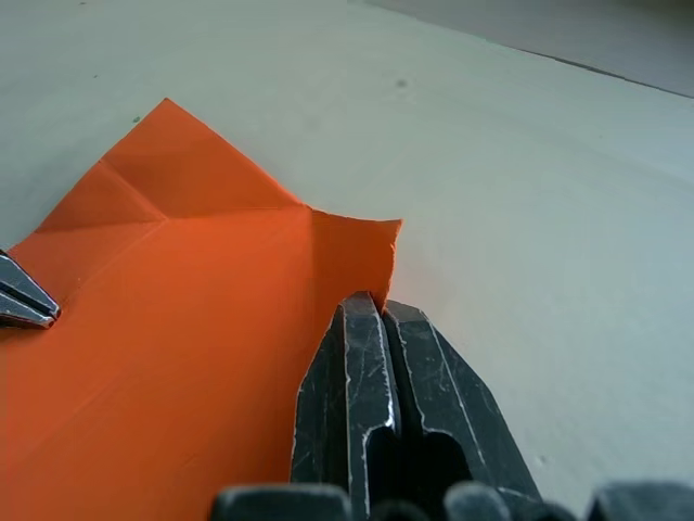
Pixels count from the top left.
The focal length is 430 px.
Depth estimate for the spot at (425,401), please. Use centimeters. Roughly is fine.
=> approximately 6 centimeters
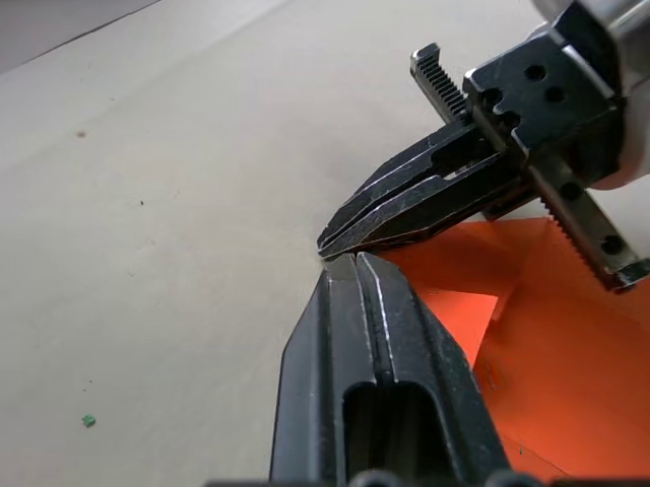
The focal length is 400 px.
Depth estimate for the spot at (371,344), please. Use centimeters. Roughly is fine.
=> approximately 6 centimeters
